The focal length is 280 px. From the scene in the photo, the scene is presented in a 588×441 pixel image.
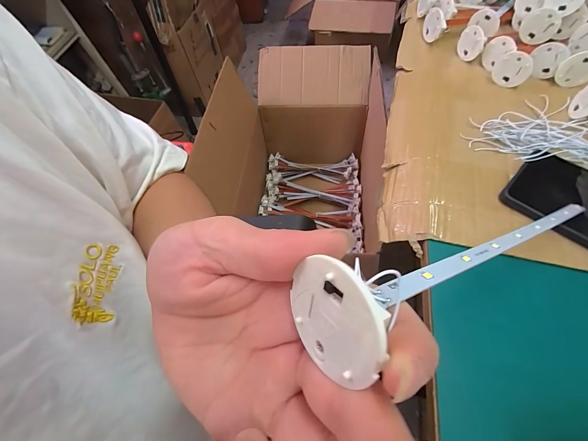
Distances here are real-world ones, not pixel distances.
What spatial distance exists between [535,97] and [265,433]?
17.47 inches

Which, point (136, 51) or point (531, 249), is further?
point (136, 51)

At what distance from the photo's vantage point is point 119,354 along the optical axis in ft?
0.651

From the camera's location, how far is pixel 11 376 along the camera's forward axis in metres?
0.149

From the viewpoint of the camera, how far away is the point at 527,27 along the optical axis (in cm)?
35.6

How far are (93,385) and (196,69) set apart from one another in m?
1.378

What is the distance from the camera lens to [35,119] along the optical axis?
167mm

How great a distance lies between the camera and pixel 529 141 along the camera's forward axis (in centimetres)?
29.8

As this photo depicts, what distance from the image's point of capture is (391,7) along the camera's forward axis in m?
1.369

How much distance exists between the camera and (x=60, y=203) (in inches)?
6.55

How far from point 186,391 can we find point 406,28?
52.9 cm

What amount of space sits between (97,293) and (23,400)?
0.063 meters

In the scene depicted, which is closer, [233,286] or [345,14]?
[233,286]

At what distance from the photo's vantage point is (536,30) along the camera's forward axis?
1.155 ft

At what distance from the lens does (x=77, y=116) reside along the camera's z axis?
0.198 meters

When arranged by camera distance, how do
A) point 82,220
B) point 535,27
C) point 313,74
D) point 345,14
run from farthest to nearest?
point 345,14 > point 313,74 > point 535,27 > point 82,220

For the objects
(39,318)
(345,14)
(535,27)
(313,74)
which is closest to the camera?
(39,318)

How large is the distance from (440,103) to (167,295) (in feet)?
1.219

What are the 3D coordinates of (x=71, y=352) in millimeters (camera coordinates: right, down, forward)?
(-137, 82, 175)

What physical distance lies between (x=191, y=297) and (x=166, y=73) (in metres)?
1.367

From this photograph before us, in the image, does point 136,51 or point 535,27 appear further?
point 136,51

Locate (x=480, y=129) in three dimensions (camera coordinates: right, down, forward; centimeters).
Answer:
(20.8, -10.2, 31.6)

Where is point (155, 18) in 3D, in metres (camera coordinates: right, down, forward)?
(-0.546, -0.798, 1.117)
